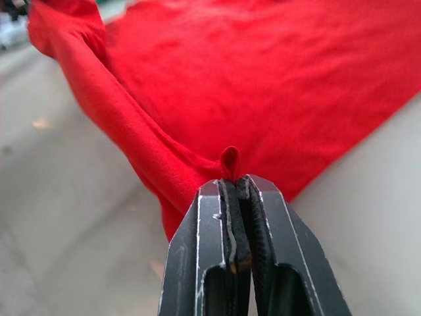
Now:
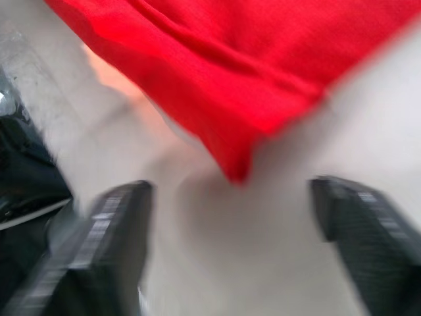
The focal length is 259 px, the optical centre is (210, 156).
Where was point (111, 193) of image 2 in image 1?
on the gripper
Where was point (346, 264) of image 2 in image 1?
on the gripper
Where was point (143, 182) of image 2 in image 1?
on the gripper
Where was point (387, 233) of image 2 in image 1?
on the gripper
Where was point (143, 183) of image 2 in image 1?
on the gripper
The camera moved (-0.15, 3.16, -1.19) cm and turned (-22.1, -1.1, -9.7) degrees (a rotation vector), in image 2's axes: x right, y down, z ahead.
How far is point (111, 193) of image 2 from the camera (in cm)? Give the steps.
Same point in image 1: it moves with the camera, so can't triangulate
Depth by eye ≈ 7.7 cm
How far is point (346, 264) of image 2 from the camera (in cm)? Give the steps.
Same point in image 1: it moves with the camera, so can't triangulate
Depth by eye ≈ 8.0 cm
